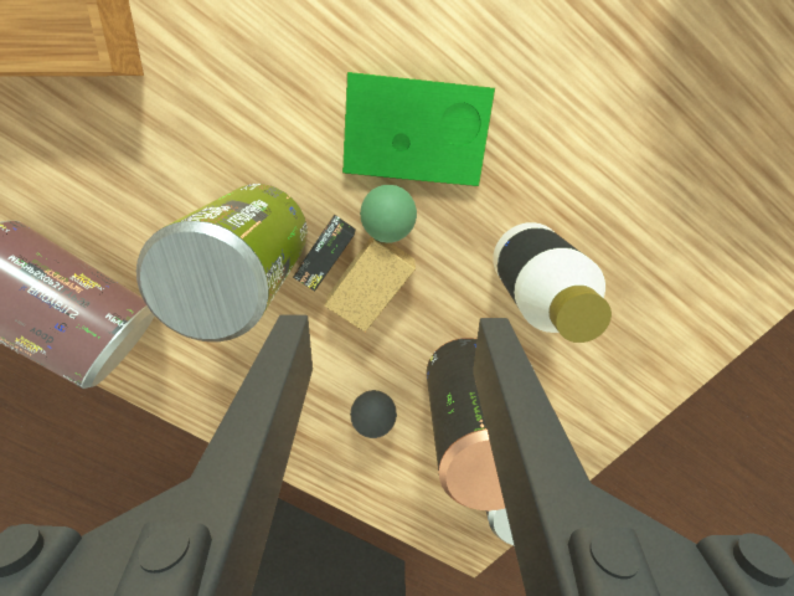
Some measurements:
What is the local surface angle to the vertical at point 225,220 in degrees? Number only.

0

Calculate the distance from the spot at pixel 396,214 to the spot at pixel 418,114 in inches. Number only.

3

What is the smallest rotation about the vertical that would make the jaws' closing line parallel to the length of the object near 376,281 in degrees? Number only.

54

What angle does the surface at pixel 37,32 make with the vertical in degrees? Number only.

90

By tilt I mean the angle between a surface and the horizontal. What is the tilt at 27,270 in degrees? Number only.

58

